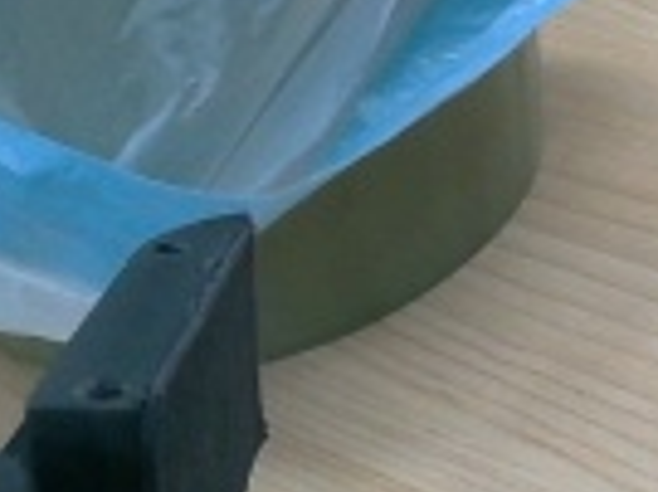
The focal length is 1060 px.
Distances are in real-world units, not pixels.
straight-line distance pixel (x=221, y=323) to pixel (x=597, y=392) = 12.9 cm
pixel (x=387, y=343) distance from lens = 23.1 cm
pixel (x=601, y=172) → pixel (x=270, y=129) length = 12.0 cm
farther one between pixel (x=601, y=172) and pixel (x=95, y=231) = pixel (x=601, y=172)
